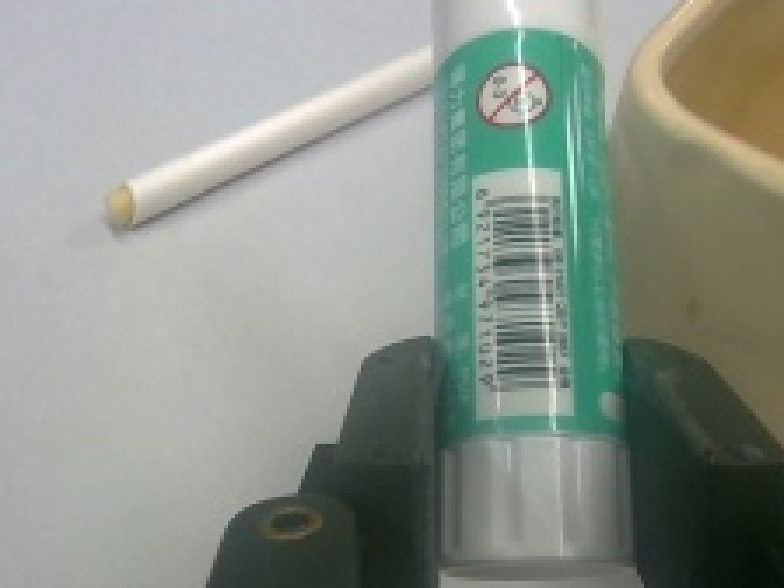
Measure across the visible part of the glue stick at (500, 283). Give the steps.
True span ≈ 2.4 cm
Endpoints: (435, 285), (614, 280)
Apparent span = √((614 - 435)² + (285 - 280)²) = 179 px
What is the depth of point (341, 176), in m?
0.25
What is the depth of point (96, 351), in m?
0.21
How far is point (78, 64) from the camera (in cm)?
27.3
